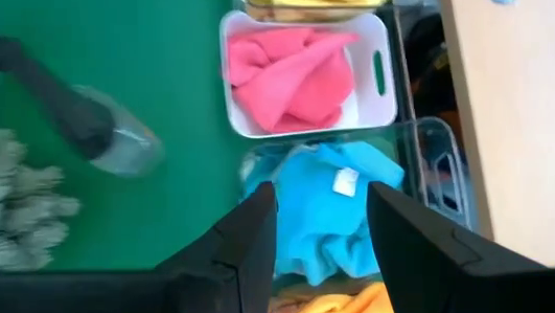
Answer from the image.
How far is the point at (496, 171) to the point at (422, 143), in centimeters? Straight line: 16.8 cm.
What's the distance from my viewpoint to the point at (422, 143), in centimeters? The depth is 43.9 cm.
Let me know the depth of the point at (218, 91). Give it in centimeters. Roughly 43.0 cm from the viewpoint.
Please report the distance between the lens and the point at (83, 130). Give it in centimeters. I'd estimate 19.6 cm.
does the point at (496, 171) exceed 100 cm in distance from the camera no
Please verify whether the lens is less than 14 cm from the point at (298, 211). no
